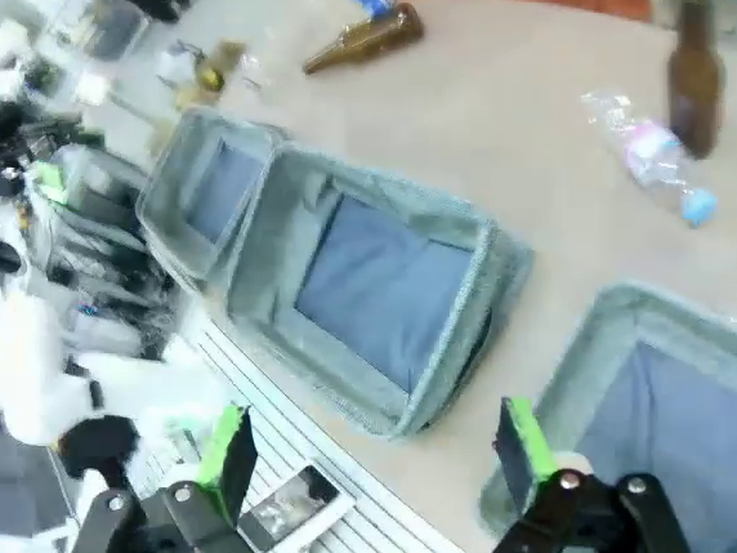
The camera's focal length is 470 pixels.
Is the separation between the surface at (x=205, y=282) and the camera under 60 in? yes
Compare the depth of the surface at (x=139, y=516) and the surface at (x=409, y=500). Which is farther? the surface at (x=409, y=500)
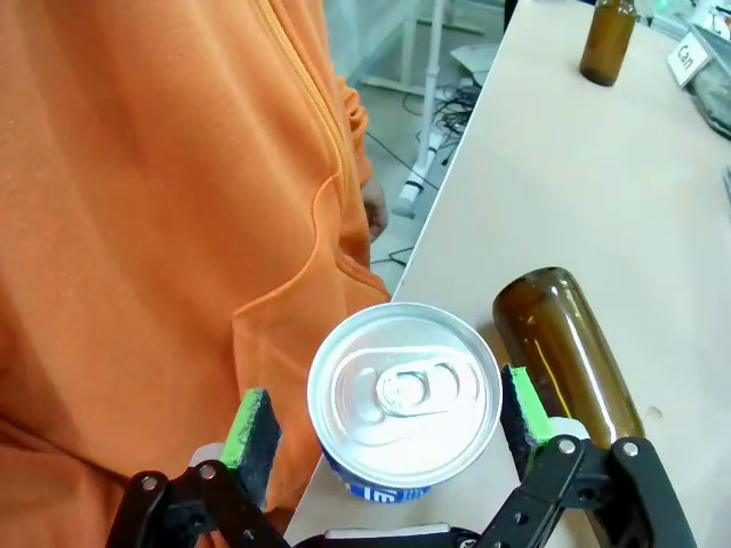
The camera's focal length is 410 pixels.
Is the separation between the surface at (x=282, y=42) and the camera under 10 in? yes
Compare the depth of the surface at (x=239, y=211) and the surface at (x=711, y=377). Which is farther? the surface at (x=711, y=377)
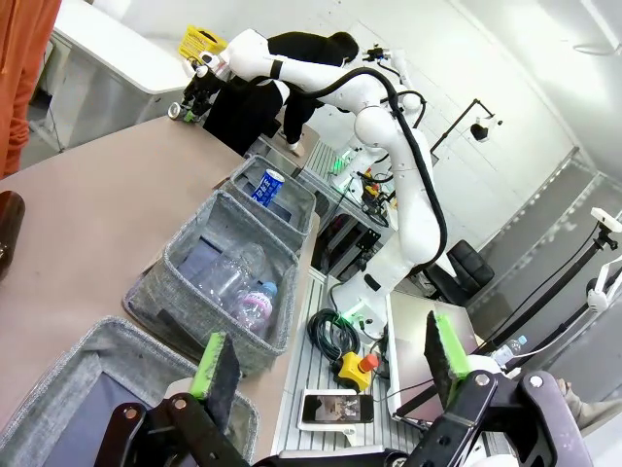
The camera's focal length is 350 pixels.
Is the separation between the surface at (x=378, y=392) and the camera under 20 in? no
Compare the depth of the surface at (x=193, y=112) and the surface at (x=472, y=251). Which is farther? the surface at (x=472, y=251)
